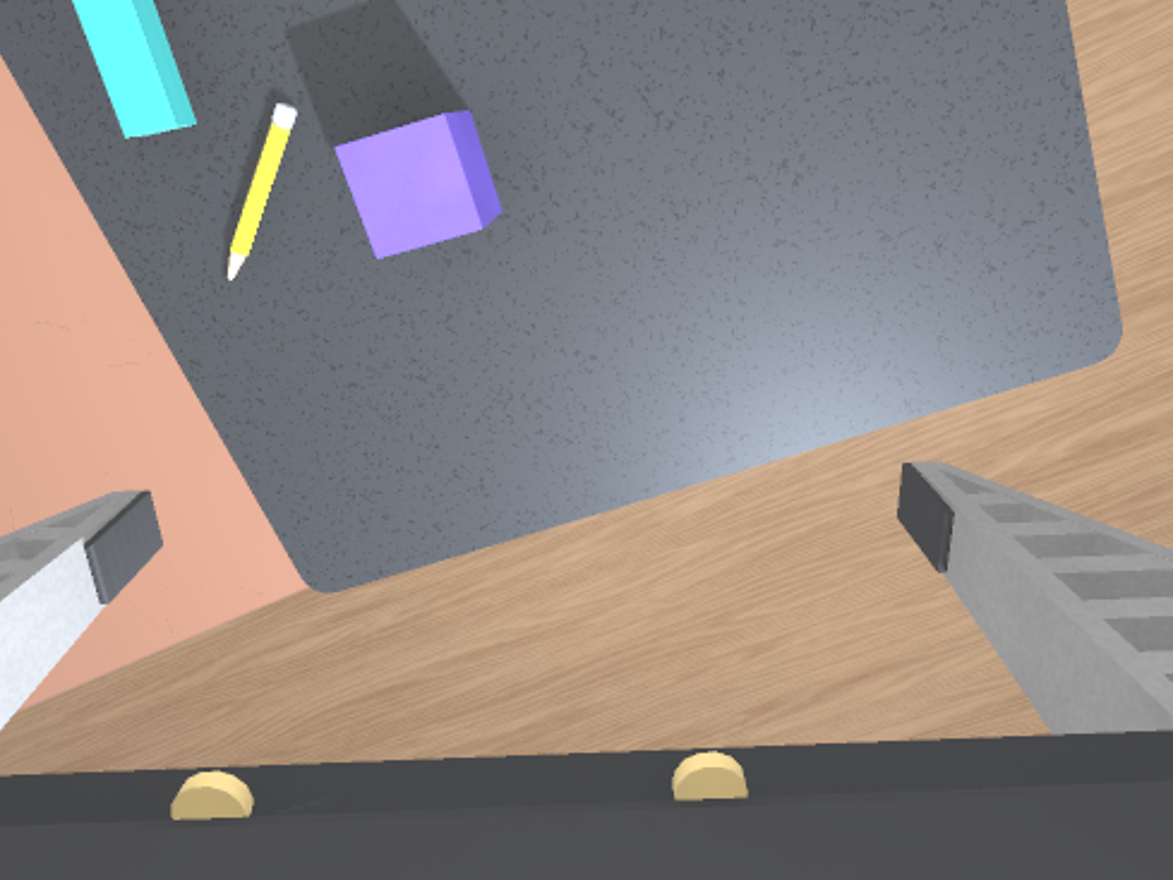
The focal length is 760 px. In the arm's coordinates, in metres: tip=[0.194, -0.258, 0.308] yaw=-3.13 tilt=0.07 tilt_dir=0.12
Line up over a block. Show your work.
Block: at (133, 56)
Going straight down, the gripper lands at: (601, 230)
Gap right in the picture: about -0.180 m
Gap up in the picture: about 0.075 m
Picture right, in the arm's axes = (cos(yaw), sin(yaw)) = (cos(-3.13), sin(-3.13)) = (-1.000, -0.012)
Picture up, in the arm's axes = (-sin(yaw), cos(yaw)) = (0.012, -1.000)
Move = gap right * picture right + gap up * picture up = -0.180 * (-1.000, -0.012) + 0.075 * (0.012, -1.000) = (0.181, -0.073) m
New position = tip + move = (0.194, -0.258) + (0.181, -0.073) = (0.375, -0.331) m
Distance to move = sqrt(0.181^2 + (-0.073)^2) = 0.195 m
Lined up to begin with (within 0.02 m)? 0.195 >= 0.02, so no
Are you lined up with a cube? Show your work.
Cube: at (420, 183)
Going straight down, the gripper lands at: (601, 230)
Gap right in the picture: about -0.064 m
Gap up in the picture: about 0.027 m
Picture right, in the arm's axes = (cos(yaw), sin(yaw)) = (cos(-3.13), sin(-3.13)) = (-1.000, -0.012)
Picture up, in the arm's axes = (-sin(yaw), cos(yaw)) = (0.012, -1.000)
Move = gap right * picture right + gap up * picture up = -0.064 * (-1.000, -0.012) + 0.027 * (0.012, -1.000) = (0.064, -0.026) m
New position = tip + move = (0.194, -0.258) + (0.064, -0.026) = (0.258, -0.284) m
Distance to move = sqrt(0.064^2 + (-0.026)^2) = 0.069 m
Lined up (within 0.02 m)? 0.069 >= 0.02, so no
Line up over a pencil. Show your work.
Pencil: at (260, 185)
Going straight down, the gripper lands at: (601, 230)
Gap right in the picture: about -0.143 m
Gap up in the picture: about 0.024 m
Picture right, in the arm's axes = (cos(yaw), sin(yaw)) = (cos(-3.13), sin(-3.13)) = (-1.000, -0.012)
Picture up, in the arm's axes = (-sin(yaw), cos(yaw)) = (0.012, -1.000)
Move = gap right * picture right + gap up * picture up = -0.143 * (-1.000, -0.012) + 0.024 * (0.012, -1.000) = (0.143, -0.022) m
New position = tip + move = (0.194, -0.258) + (0.143, -0.022) = (0.337, -0.280) m
Distance to move = sqrt(0.143^2 + (-0.022)^2) = 0.145 m
Lined up to begin with (within 0.02 m)? 0.145 >= 0.02, so no
